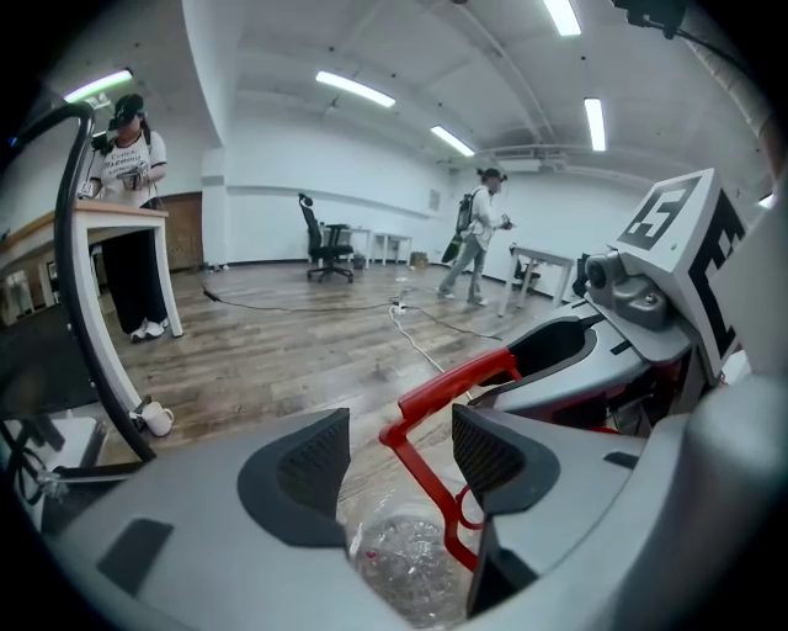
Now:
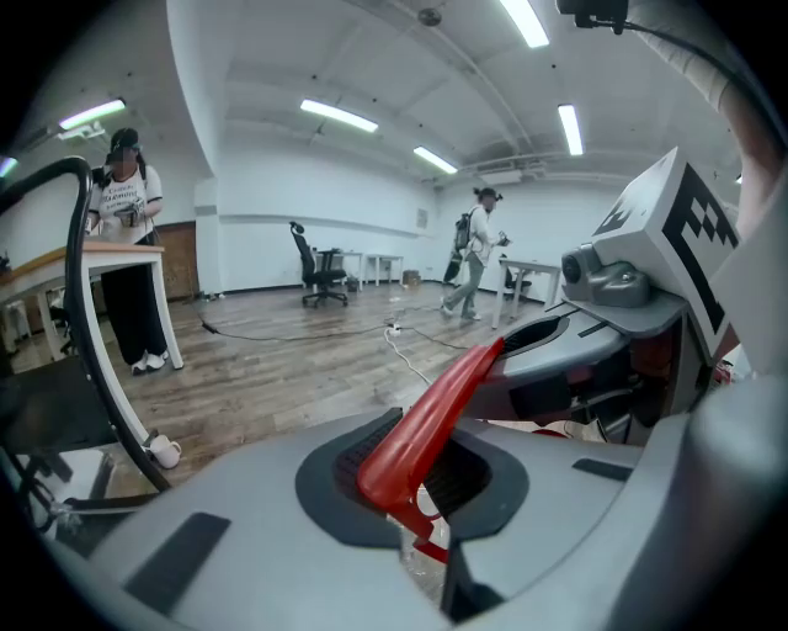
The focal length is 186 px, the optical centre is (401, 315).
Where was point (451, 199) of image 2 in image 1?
[465, 182]
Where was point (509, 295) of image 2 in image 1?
[517, 285]
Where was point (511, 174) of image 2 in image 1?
[530, 163]
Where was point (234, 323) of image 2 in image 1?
[237, 293]
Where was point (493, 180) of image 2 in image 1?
[510, 167]
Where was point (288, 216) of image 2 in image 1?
[297, 188]
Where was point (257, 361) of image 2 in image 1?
[259, 331]
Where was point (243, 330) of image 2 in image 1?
[245, 301]
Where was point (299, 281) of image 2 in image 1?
[305, 255]
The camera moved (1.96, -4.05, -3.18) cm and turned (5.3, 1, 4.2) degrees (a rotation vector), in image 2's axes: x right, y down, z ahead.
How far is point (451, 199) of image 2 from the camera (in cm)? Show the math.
Same point in image 1: (465, 182)
Lens distortion: too large to triangulate
Estimated depth: about 508.2 cm
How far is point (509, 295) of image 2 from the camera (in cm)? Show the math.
Same point in image 1: (517, 285)
Lens distortion: too large to triangulate
Estimated depth: about 440.9 cm
